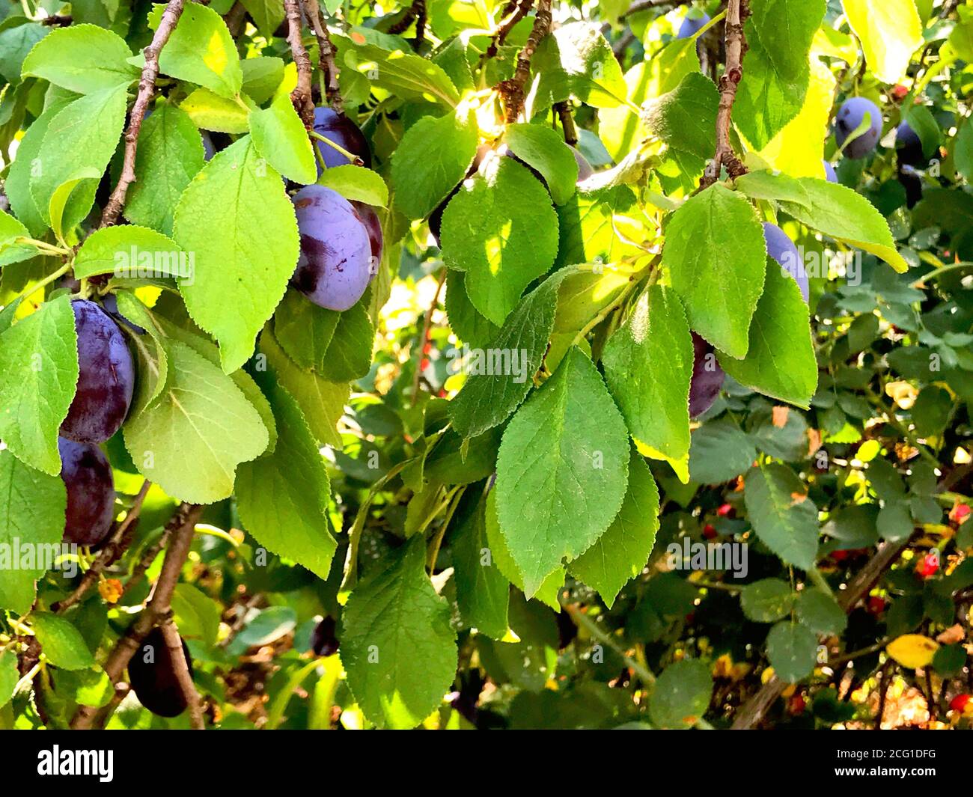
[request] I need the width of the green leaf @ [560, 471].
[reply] roughly 0.038 m
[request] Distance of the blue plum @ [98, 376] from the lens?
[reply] 0.433 m from the camera.
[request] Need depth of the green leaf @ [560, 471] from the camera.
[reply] Its depth is about 0.424 m.
